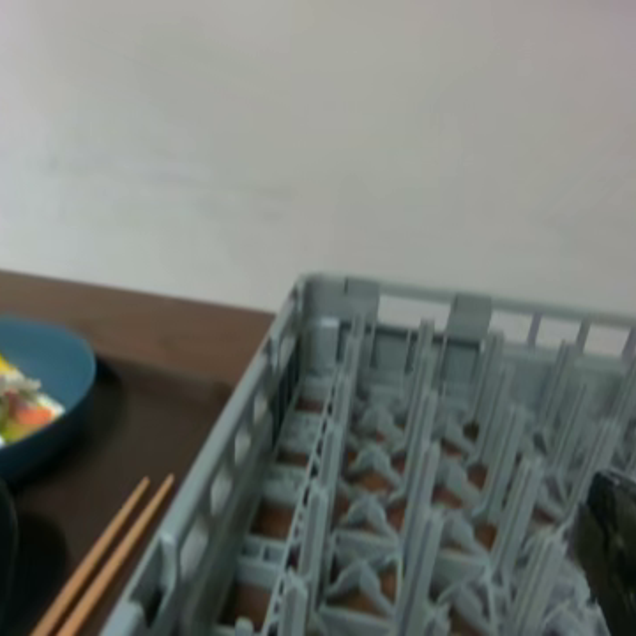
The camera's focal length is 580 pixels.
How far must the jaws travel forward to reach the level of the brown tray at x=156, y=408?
32.5 centimetres from the fingertips.
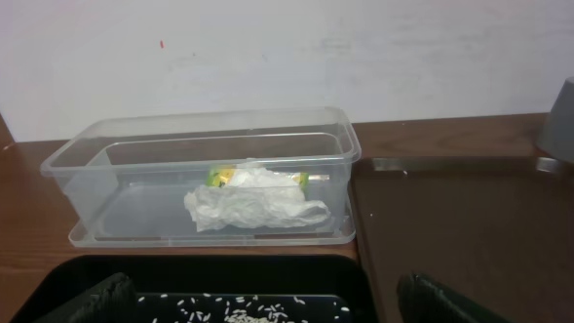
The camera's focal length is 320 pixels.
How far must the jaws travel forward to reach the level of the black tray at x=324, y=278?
13.8 centimetres from the fingertips.
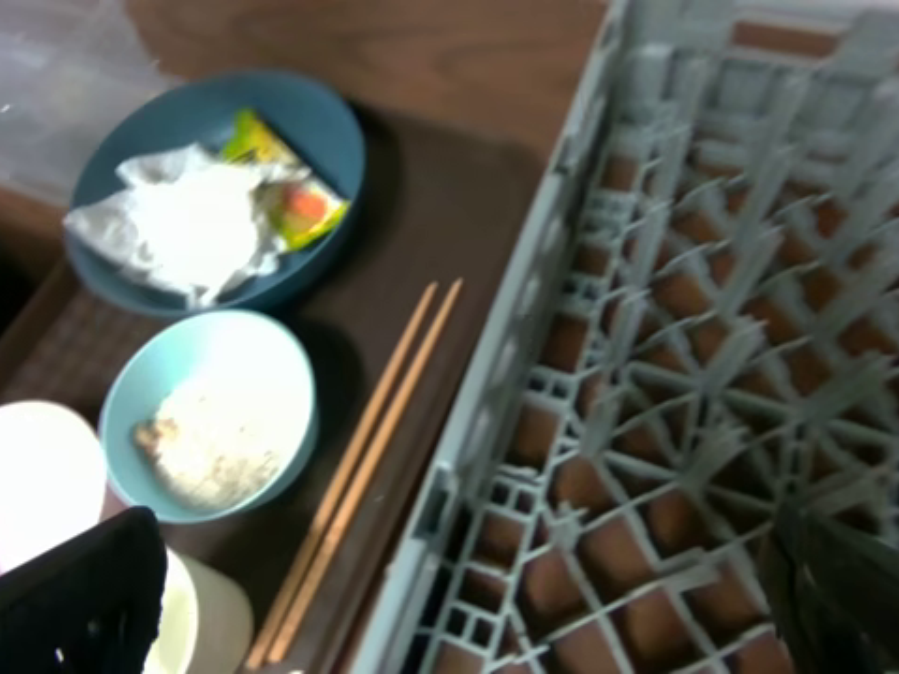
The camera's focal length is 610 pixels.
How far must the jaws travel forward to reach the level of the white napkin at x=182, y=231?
32.5 centimetres from the fingertips.
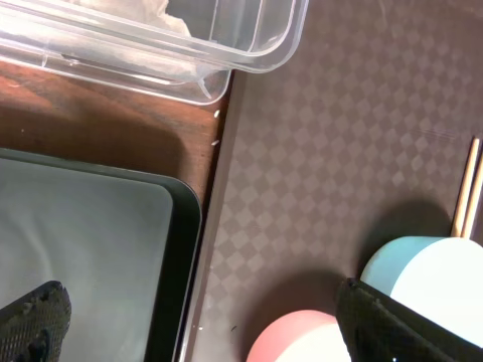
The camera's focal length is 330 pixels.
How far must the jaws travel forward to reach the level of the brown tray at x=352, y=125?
19.7 centimetres from the fingertips.
